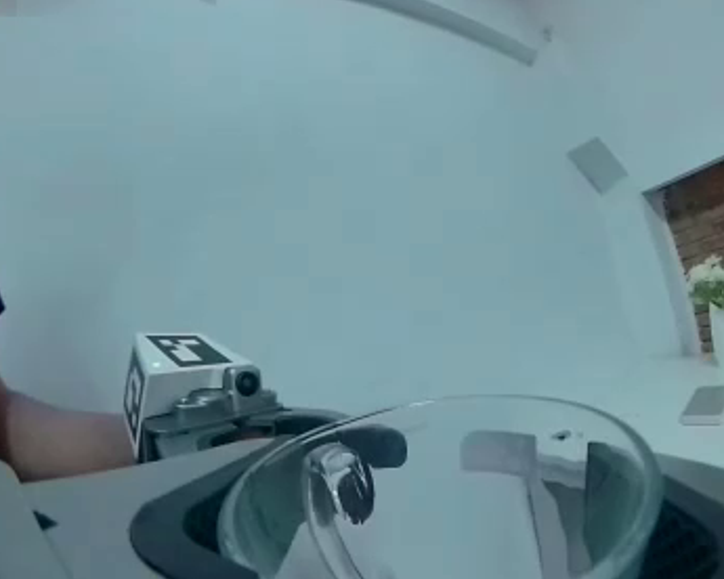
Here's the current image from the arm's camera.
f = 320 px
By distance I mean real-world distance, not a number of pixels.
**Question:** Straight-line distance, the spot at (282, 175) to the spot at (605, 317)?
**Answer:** 105.4 cm

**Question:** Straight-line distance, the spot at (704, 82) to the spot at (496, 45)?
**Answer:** 79.3 cm

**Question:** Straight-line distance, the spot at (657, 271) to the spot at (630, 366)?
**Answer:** 36.2 cm

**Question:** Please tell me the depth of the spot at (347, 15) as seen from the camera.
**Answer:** 78.1 cm

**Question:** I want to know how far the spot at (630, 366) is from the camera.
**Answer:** 85.4 cm

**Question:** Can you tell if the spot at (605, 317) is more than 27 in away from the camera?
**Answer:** yes

